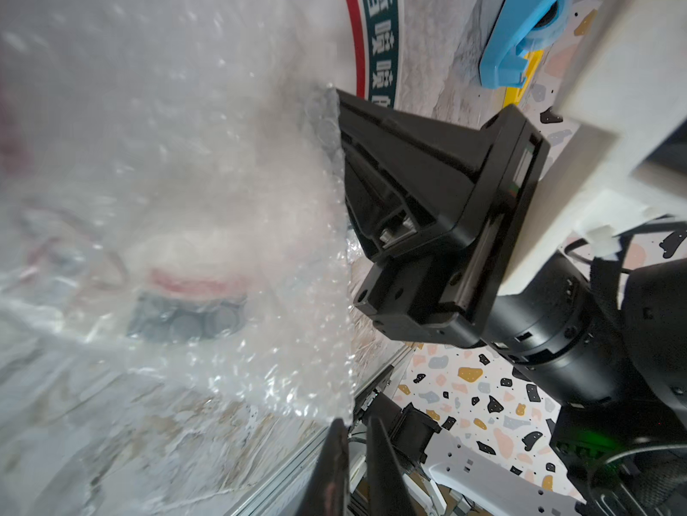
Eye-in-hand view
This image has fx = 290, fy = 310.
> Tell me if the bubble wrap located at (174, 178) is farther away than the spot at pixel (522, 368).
no
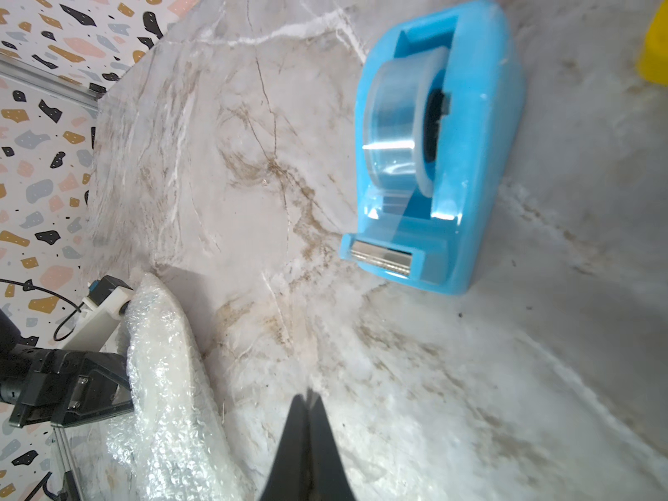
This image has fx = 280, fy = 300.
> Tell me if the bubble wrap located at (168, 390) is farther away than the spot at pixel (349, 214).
yes
